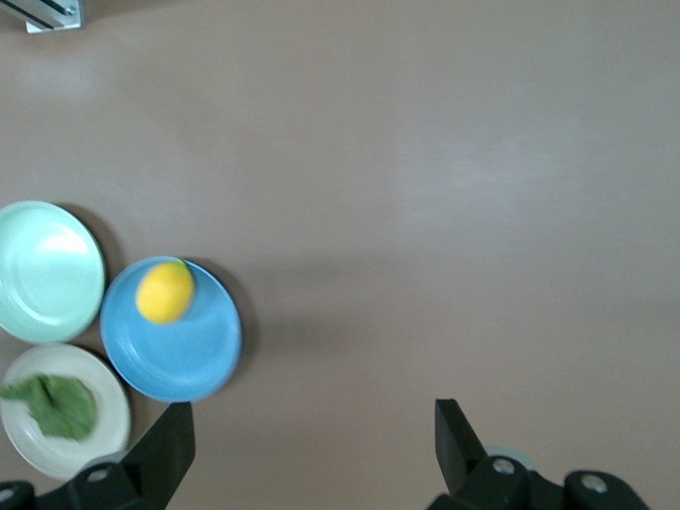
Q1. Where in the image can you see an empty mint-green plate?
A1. (43, 271)

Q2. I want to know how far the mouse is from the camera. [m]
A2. Can't see any mouse

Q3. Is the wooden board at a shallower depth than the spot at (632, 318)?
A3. Not in frame

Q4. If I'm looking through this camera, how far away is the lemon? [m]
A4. 0.505 meters

